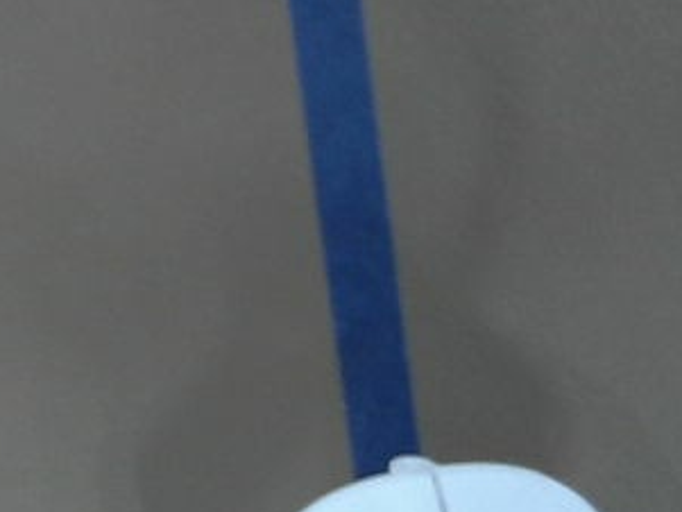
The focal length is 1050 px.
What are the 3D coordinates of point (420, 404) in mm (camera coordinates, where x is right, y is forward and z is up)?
(11, 158, -22)

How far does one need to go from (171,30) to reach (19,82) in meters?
0.024

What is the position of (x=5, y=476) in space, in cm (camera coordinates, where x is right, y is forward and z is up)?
(-5.2, 16.0, -3.4)

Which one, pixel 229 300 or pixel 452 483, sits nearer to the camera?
pixel 452 483

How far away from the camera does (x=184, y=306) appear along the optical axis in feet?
0.508

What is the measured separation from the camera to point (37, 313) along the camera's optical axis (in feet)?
0.510

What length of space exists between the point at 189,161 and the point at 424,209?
0.113 feet

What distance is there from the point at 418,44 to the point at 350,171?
2.0cm

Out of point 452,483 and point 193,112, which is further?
point 193,112

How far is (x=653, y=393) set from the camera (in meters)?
0.158

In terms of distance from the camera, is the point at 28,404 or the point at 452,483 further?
the point at 28,404

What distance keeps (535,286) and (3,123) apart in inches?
3.18

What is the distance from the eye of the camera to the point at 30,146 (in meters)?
0.150

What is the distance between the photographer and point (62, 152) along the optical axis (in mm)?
151

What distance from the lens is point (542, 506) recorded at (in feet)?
0.415

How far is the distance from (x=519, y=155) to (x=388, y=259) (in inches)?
0.92

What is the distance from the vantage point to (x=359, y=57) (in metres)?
0.148

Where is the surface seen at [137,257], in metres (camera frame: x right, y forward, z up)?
(-0.030, 0.154, 0.000)

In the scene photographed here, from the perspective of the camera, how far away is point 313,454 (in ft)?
0.521

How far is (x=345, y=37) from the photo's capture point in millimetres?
147

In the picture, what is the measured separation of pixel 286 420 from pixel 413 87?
52mm
